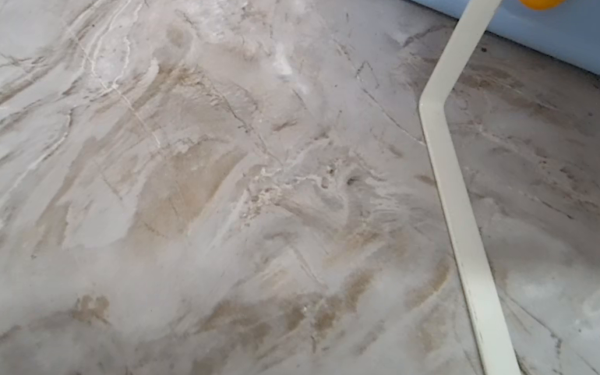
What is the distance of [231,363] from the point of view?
0.182 meters

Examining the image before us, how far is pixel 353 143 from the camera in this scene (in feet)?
0.809

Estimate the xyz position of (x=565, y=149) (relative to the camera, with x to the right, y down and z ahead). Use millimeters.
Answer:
(118, -18, 264)

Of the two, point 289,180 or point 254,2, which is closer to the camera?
point 289,180

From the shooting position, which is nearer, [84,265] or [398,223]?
[84,265]

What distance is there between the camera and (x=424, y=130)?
0.256 meters

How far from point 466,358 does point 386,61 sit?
0.469 feet

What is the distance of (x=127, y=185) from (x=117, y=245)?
0.089 feet

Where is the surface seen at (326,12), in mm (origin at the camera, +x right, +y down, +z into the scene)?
(13, -94, 299)

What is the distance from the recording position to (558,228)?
0.238 m

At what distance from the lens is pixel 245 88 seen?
256 millimetres

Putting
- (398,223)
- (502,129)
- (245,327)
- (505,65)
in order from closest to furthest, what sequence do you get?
(245,327) → (398,223) → (502,129) → (505,65)

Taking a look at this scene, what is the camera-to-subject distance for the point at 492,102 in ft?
0.904

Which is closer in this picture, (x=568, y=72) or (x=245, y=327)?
(x=245, y=327)

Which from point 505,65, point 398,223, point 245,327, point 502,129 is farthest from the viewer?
point 505,65

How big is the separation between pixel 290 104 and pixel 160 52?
0.240 ft

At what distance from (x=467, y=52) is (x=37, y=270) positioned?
19.7 cm

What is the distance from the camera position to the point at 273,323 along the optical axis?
0.193 metres

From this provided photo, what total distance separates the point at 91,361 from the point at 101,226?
50mm

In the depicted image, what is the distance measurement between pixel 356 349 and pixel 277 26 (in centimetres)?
16.7

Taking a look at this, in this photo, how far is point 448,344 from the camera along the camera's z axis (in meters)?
0.201

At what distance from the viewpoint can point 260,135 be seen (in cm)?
24.0

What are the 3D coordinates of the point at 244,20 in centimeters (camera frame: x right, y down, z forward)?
(-3.2, -8.7, 28.4)
